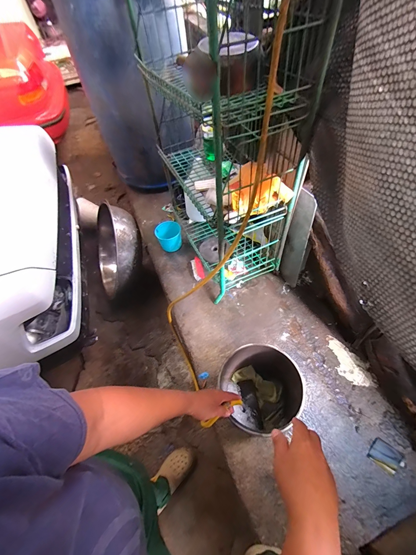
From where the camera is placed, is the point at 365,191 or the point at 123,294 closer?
the point at 365,191

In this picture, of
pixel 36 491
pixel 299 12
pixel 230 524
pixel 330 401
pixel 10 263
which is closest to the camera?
pixel 36 491

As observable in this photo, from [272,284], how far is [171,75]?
92.0 centimetres

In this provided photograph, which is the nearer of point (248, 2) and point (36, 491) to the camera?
point (36, 491)

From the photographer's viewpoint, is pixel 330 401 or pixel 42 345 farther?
pixel 42 345

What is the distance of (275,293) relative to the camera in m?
1.110

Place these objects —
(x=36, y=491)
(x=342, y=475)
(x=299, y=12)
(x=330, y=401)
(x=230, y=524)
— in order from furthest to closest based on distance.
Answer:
(x=230, y=524) → (x=330, y=401) → (x=342, y=475) → (x=299, y=12) → (x=36, y=491)

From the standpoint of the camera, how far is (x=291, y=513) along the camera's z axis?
29.9 centimetres

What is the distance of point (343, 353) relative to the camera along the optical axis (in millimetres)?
940

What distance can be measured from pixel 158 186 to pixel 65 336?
3.425 feet

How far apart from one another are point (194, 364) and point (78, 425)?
702 mm

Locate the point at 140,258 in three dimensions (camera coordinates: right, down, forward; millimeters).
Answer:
(-459, -126, 1717)

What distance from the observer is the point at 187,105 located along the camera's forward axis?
1.069m

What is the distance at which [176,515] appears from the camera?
110.8 cm

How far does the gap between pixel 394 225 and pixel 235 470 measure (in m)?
0.795

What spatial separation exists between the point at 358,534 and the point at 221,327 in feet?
2.274

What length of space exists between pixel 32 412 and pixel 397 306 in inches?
22.06

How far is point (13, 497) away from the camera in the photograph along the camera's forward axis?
7.73 inches

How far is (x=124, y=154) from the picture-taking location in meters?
1.531

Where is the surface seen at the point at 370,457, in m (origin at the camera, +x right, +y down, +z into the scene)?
(0.484, 0.533, 0.749)

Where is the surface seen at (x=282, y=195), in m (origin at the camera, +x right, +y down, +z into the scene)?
(0.239, -0.264, 0.810)

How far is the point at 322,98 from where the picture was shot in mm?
616

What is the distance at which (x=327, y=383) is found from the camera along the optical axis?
0.884 m
